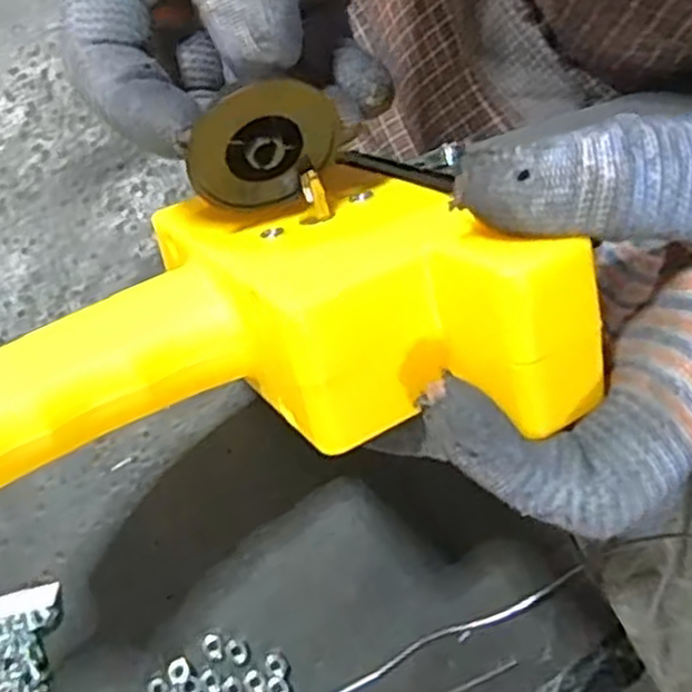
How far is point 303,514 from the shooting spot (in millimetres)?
273

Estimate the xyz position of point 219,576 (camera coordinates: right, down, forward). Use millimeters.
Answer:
(-42, 75, 267)

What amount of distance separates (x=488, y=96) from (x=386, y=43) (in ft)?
0.24

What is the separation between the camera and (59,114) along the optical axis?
0.28 meters

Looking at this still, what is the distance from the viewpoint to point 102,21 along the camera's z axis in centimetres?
19.8

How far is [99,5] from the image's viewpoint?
0.649ft

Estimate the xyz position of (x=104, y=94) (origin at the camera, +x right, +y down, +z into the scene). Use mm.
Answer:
(-60, -62, 193)

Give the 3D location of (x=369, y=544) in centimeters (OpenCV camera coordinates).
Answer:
(0.7, 6.5, 27.2)

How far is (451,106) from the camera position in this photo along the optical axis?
0.36 metres

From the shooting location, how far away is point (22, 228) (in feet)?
0.91

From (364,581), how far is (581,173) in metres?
0.16

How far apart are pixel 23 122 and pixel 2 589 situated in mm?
161

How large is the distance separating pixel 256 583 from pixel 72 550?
0.203 feet

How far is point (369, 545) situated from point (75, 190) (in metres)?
0.16

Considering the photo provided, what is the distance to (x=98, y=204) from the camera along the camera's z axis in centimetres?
28.1

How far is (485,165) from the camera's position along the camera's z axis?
166 millimetres

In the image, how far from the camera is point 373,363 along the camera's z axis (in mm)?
184
